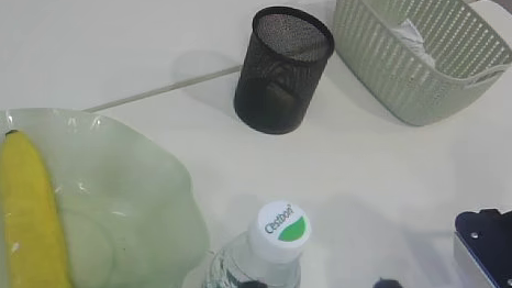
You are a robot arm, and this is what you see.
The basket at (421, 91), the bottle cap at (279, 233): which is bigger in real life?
the basket
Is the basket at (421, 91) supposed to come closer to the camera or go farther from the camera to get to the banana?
closer
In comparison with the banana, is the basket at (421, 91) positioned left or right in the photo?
right
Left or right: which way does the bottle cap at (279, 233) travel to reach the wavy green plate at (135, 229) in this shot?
left
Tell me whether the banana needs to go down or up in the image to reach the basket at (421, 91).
up
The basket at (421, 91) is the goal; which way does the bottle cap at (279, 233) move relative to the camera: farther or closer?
farther
